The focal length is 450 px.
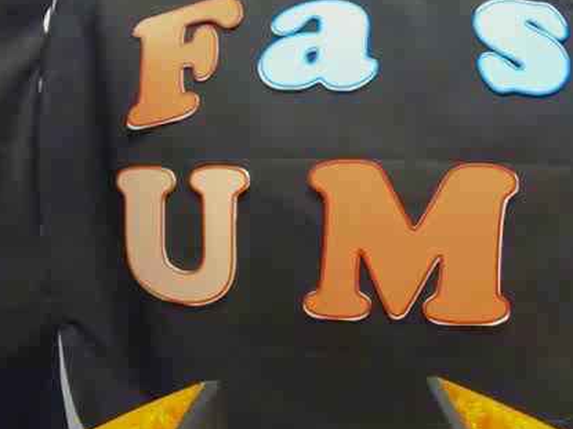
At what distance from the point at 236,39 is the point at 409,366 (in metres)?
0.809

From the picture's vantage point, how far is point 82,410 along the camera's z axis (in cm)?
102.4

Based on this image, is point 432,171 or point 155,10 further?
point 155,10

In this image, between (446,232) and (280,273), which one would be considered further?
(280,273)

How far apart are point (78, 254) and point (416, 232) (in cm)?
82.0

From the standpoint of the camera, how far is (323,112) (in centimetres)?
79.0

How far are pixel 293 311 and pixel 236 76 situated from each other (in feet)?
1.771

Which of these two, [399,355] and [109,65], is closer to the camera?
[399,355]

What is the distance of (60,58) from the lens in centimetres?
105.4

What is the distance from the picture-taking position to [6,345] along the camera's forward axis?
33.70 inches

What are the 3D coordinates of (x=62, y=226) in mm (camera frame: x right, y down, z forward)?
(-577, 37, 1033)

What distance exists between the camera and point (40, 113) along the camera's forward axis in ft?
3.421

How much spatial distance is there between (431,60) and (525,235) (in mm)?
388

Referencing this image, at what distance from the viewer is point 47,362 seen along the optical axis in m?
0.998

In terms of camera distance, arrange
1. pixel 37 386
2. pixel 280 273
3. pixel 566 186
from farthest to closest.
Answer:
pixel 37 386, pixel 280 273, pixel 566 186

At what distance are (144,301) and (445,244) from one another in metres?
0.640

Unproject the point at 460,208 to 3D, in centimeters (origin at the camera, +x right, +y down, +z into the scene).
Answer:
(27.9, -1.0, 67.0)

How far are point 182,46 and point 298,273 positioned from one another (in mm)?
638

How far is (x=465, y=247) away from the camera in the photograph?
660 millimetres

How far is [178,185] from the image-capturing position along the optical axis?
2.924ft

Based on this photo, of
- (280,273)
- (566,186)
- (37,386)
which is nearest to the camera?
(566,186)

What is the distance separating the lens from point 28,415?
2.875 ft

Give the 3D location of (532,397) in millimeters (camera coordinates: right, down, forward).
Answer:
(404, 353, 596)
